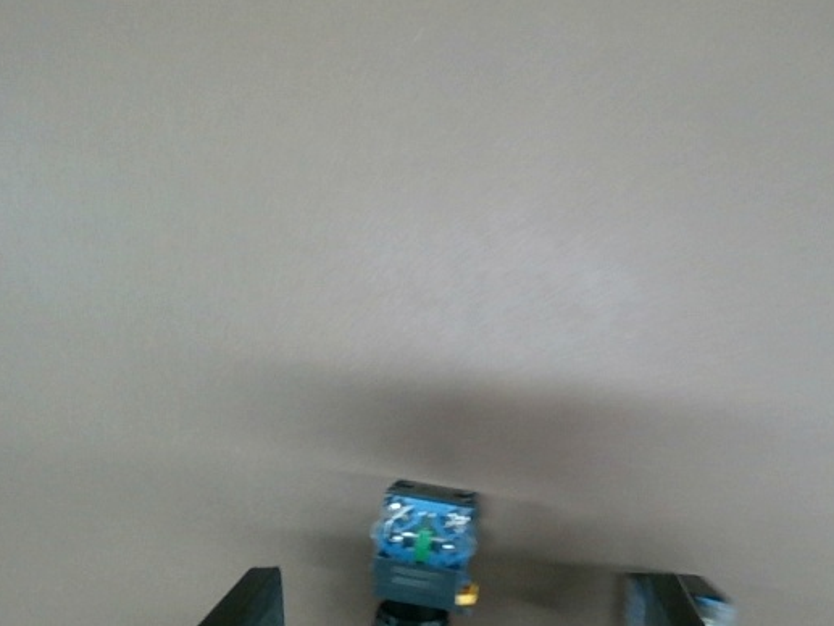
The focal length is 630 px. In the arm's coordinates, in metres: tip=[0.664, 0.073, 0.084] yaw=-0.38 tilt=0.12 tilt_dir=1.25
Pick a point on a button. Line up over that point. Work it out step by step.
Button: at (420, 591)
Going straight down, the gripper lands at: (481, 521)
Gap right in the picture ≈ -0.023 m
Gap up in the picture ≈ -0.024 m
Picture right, in the arm's axes = (cos(yaw), sin(yaw)) = (cos(-0.38), sin(-0.38)) = (0.929, -0.371)
Picture up, in the arm's axes = (-sin(yaw), cos(yaw)) = (0.371, 0.929)
Move = gap right × picture right + gap up × picture up = -0.023 × (0.929, -0.371) + (-0.024) × (0.371, 0.929) = (-0.030, -0.014) m
Goal = tip + move = (0.664, 0.073) + (-0.030, -0.014) = (0.634, 0.059) m
Length of the move = √((-0.030)² + (-0.014)²) = 0.033 m
Lined up before moving (within 0.02 m)? 0.033 ≥ 0.02, so no
